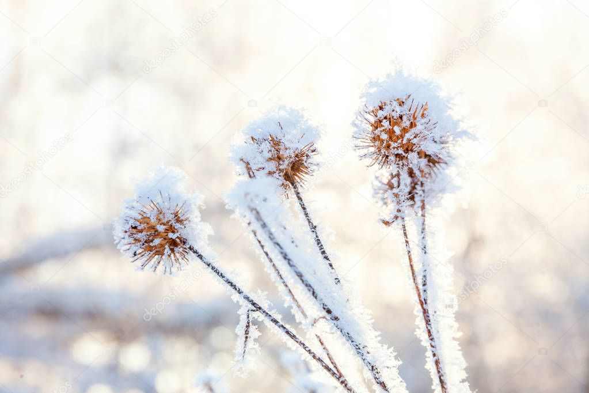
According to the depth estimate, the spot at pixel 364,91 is 0.138 m from the camera.
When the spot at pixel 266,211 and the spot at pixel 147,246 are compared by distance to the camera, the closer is the spot at pixel 266,211.
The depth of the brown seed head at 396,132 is 0.131 m.
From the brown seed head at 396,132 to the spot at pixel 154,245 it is 0.083 m.
